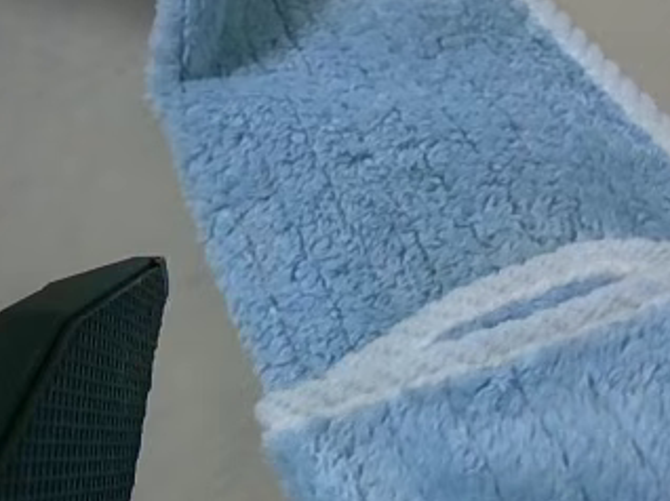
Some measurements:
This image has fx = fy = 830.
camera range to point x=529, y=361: 15.5 cm
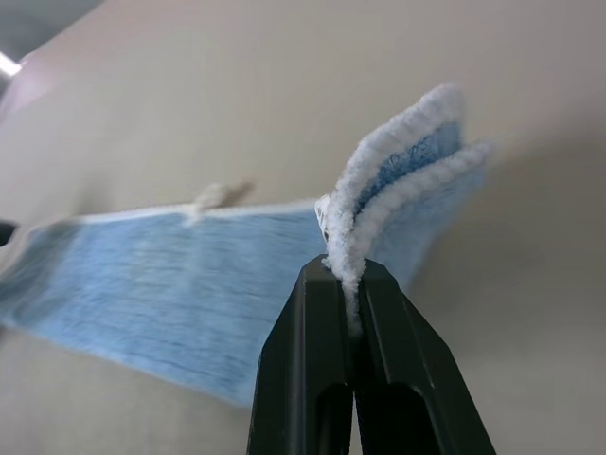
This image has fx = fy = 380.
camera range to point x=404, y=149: 9.2 cm
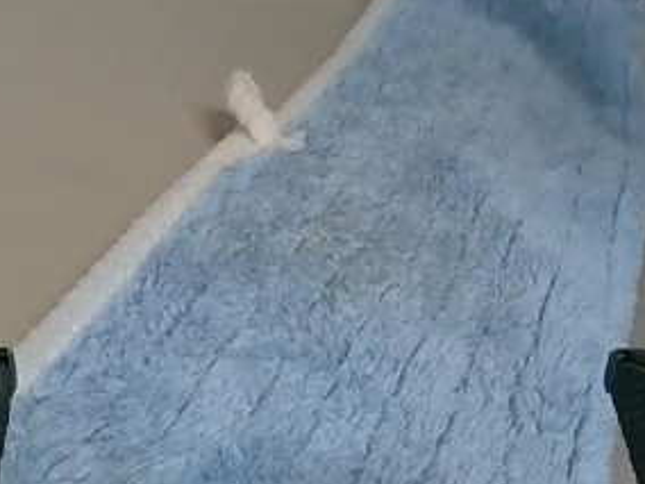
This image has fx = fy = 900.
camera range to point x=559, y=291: 21.0 cm
